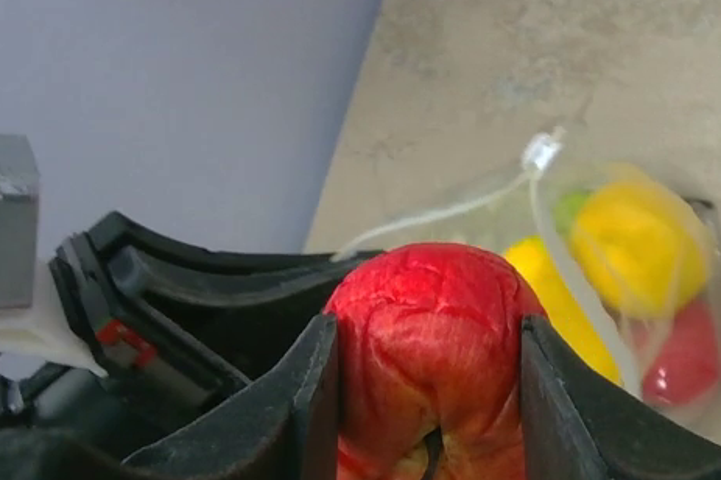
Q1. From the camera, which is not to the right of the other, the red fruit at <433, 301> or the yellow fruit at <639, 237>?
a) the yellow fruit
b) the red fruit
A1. b

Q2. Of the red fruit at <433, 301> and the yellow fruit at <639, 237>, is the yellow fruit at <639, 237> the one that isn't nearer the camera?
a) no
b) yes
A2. b

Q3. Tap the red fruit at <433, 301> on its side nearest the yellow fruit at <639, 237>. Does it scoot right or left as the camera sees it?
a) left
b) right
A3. a

